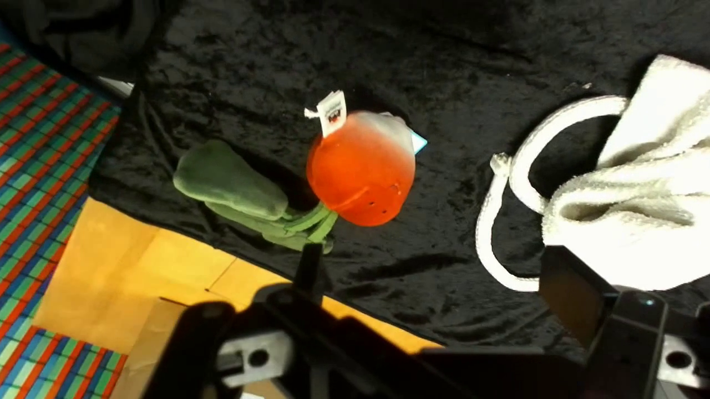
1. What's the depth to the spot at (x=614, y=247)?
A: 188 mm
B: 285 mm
B
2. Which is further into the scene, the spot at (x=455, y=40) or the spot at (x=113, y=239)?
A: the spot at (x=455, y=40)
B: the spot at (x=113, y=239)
B
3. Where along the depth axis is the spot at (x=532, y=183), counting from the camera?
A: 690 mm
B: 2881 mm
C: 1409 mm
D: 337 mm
D
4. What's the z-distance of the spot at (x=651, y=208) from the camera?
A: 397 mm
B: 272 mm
B
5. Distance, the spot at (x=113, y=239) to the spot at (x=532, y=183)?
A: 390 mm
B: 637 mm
A
